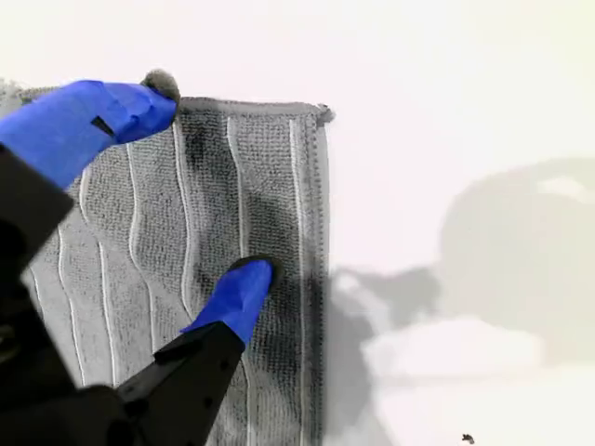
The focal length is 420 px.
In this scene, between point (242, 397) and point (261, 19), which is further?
point (242, 397)

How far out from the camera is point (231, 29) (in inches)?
5.45

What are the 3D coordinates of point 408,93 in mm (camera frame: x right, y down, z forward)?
(31, -37, 122)

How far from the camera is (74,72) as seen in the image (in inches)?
6.73

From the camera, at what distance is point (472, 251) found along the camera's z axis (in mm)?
128

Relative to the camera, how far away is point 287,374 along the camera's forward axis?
170 mm

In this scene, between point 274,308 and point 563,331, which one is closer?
point 563,331

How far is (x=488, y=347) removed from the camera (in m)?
0.135

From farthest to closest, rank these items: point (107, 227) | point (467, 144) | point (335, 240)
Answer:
point (107, 227) → point (335, 240) → point (467, 144)

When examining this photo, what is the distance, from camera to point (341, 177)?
13.8 cm

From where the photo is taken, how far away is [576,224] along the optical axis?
0.112 meters

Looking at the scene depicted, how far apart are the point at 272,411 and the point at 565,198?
0.138 meters

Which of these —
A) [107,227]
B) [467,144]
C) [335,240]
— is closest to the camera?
[467,144]

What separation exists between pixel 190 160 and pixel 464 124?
0.317 ft

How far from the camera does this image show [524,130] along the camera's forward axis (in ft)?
0.365

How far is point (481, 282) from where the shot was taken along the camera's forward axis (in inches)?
5.11

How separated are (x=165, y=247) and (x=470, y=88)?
127 millimetres

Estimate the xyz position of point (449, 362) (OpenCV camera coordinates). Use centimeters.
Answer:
(5.1, 4.8, 14.3)

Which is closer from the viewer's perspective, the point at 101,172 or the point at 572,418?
the point at 572,418

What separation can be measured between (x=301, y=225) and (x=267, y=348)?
5.7 cm

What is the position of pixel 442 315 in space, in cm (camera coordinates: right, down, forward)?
(4.7, 3.1, 14.0)

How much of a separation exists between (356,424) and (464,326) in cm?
6.4
